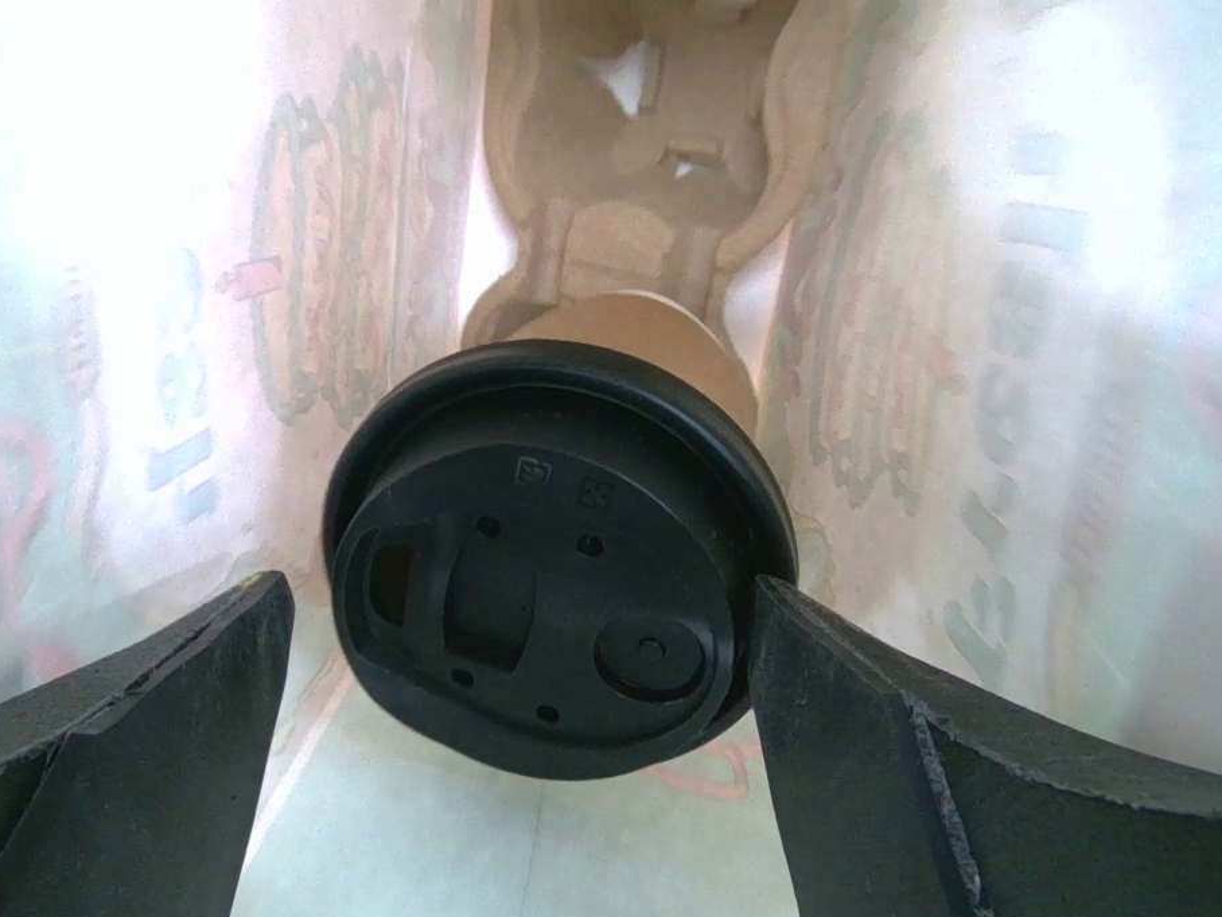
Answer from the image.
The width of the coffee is 8.0 centimetres.
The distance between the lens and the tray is 28.4 centimetres.
